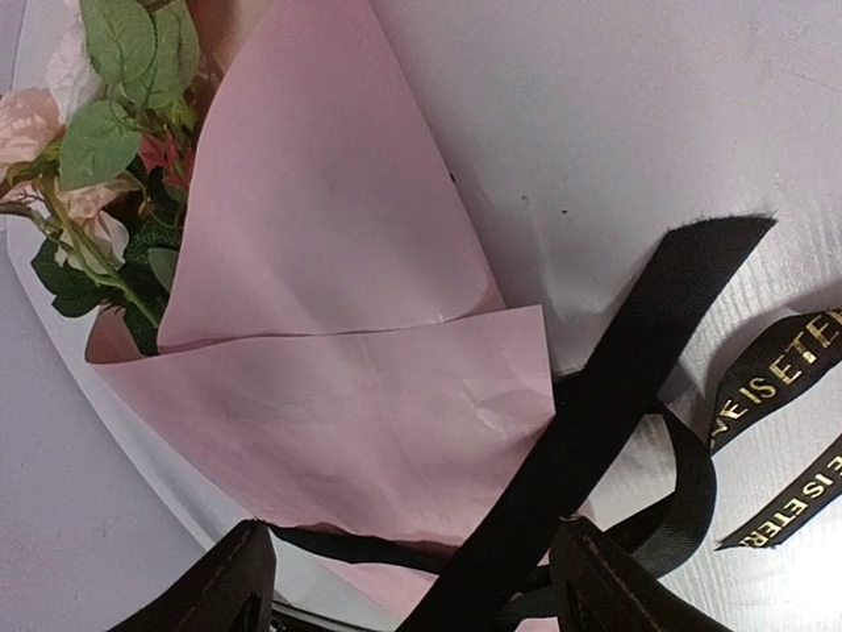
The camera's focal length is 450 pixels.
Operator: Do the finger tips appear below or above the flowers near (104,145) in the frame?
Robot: Below.
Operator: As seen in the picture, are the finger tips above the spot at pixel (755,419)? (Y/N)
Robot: N.
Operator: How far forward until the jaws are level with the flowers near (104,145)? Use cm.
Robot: 10.0 cm.
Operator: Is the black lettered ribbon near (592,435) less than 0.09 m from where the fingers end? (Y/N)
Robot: Y.
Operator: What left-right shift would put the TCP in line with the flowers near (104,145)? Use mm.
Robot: Left: 126 mm.
